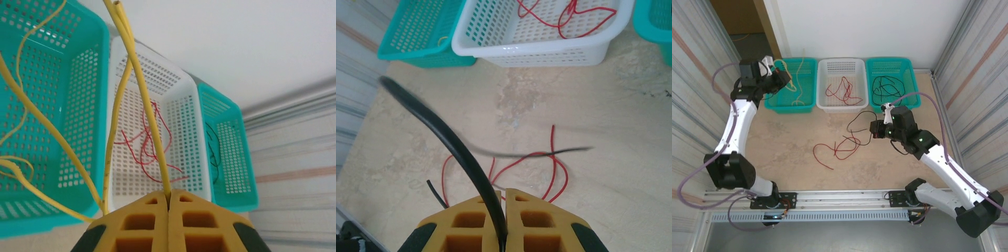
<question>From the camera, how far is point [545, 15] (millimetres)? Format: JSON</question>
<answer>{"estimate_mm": 400}</answer>
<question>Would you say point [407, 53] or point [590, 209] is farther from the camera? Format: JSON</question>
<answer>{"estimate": "point [407, 53]"}</answer>
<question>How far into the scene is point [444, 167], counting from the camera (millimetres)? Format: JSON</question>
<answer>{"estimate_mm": 412}</answer>
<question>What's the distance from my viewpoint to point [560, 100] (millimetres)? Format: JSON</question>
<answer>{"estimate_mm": 334}</answer>
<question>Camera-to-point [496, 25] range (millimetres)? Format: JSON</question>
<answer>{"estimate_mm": 409}</answer>
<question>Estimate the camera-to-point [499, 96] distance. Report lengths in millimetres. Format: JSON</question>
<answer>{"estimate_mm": 401}</answer>
